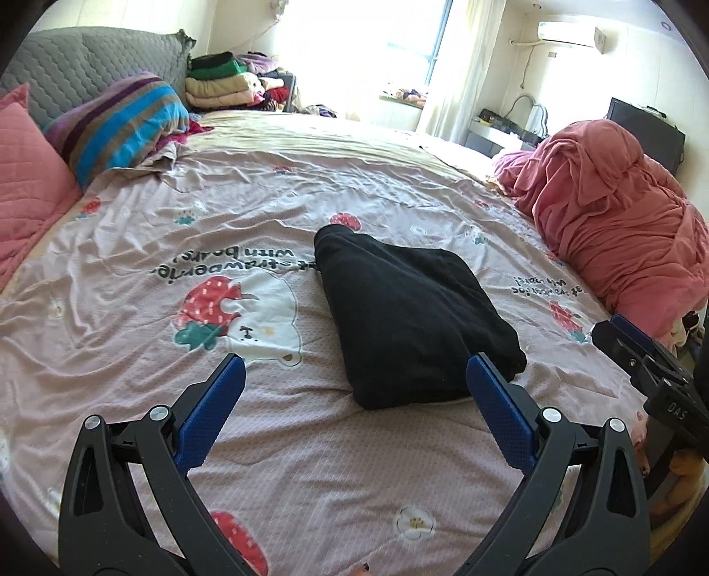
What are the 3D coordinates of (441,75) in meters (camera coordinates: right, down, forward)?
(0.972, -2.303, 2.264)

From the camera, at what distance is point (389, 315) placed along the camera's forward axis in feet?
0.792

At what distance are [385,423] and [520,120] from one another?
353.7cm

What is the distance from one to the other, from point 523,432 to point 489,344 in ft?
0.690

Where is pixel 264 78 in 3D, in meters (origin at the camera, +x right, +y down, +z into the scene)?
(-0.682, -1.569, 1.578)

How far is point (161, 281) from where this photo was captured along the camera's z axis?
11.26 inches

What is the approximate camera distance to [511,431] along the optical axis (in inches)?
2.67

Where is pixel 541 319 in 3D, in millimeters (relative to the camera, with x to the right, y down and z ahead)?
(320, 62, 385)

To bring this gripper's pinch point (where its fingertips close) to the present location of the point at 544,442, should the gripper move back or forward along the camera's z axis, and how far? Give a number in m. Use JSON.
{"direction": "back", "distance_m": 0.078}

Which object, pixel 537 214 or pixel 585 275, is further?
pixel 537 214

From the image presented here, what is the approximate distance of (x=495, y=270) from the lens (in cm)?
47.0

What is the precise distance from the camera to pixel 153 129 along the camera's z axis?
53.6 centimetres

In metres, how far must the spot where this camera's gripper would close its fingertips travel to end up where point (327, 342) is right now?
0.158

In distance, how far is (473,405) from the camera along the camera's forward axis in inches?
9.48

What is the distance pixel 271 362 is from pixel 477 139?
3.320m

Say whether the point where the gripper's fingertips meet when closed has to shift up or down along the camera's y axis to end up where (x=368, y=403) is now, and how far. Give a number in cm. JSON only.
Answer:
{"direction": "down", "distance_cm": 6.6}

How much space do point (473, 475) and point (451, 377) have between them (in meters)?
0.097

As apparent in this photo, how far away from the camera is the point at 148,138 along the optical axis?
0.522 m

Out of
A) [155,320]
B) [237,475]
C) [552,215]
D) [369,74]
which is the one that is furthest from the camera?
[369,74]

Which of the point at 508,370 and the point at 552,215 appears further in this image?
the point at 552,215

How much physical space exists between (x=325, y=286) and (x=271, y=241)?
13.8 centimetres

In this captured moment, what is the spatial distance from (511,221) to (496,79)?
289.8cm

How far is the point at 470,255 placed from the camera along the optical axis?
0.494m

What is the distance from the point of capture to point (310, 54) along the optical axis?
1.965m

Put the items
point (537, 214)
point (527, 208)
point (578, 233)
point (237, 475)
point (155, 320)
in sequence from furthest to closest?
point (527, 208) > point (537, 214) > point (578, 233) > point (155, 320) > point (237, 475)

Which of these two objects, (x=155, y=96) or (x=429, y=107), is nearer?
(x=155, y=96)

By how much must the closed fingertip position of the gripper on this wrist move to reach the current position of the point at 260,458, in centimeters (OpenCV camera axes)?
(-7.2, 10.0, 3.9)
